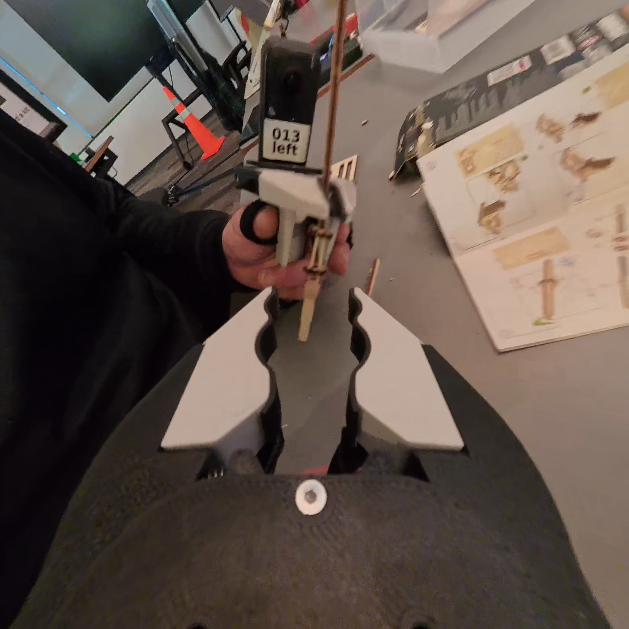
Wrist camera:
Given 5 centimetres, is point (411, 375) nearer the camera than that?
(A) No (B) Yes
A
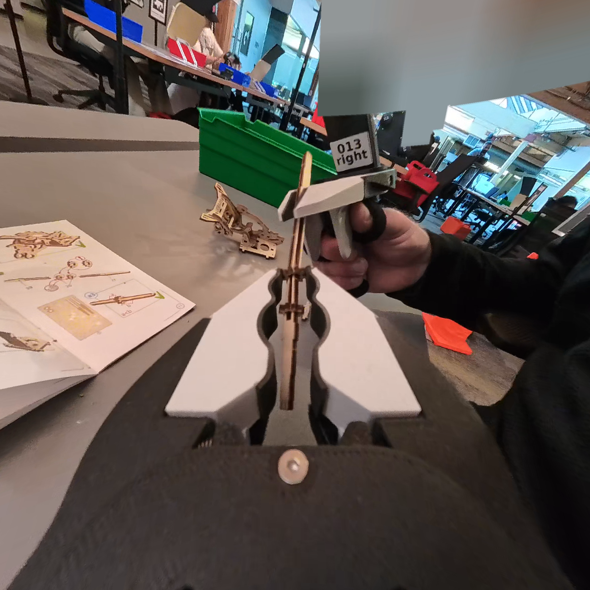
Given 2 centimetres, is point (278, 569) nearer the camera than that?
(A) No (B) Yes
A
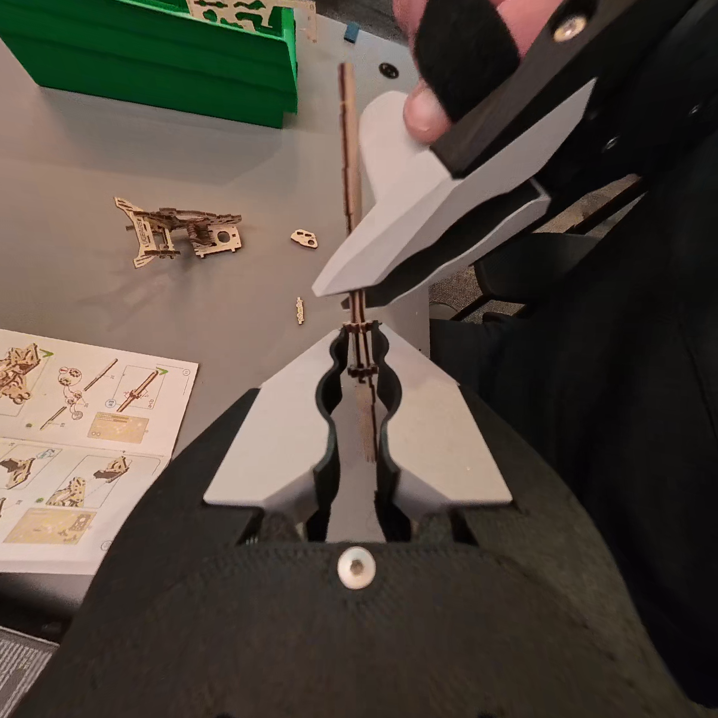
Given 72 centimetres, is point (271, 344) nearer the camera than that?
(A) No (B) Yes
B
